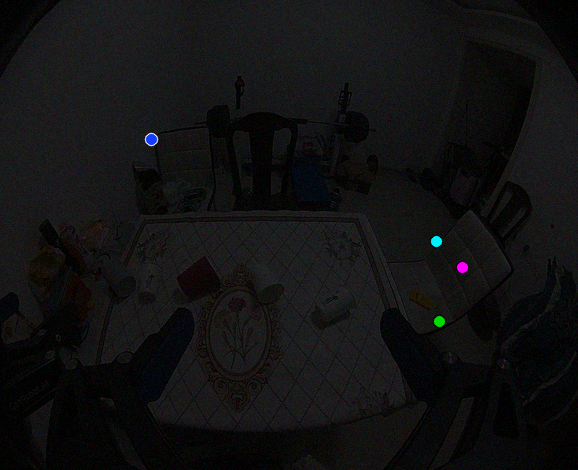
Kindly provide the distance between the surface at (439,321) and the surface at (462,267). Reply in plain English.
It's about 28.1 centimeters.
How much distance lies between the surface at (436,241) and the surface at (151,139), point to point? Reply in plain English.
Somewhere around 254.4 centimeters.
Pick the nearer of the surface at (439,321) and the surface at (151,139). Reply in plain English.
The surface at (439,321) is nearer.
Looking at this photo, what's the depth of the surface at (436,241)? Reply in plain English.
Depth: 184.3 centimeters.
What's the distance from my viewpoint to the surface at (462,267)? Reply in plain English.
Looks like 82.6 centimeters.
